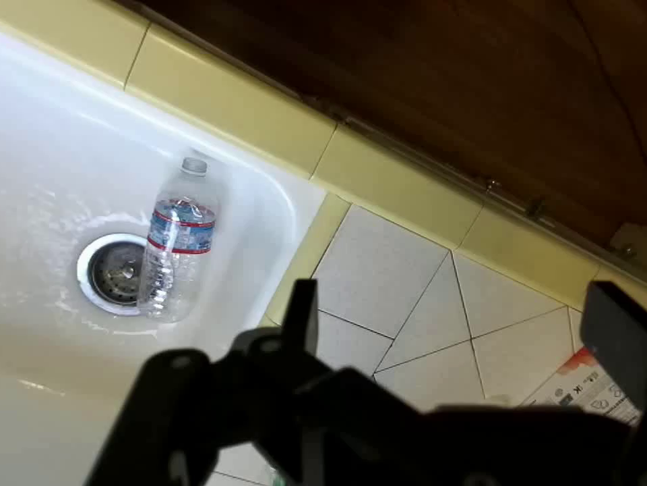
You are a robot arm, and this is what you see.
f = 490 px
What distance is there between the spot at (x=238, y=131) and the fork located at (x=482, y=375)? I can't spot any fork.
Please determine how far apart the spot at (x=619, y=147) and the drain located at (x=116, y=273) are. Just about 58 in.
Looking at this photo, what's the depth of the spot at (x=529, y=354)? Roughly 21 in from the viewpoint.
